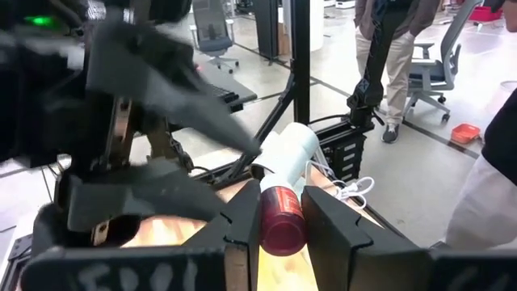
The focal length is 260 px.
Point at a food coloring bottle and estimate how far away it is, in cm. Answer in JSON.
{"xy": [281, 220], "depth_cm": 9.3}
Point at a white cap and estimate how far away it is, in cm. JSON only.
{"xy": [288, 152], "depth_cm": 57.3}
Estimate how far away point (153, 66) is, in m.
0.119
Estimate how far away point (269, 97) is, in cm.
323.0
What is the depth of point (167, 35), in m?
0.125
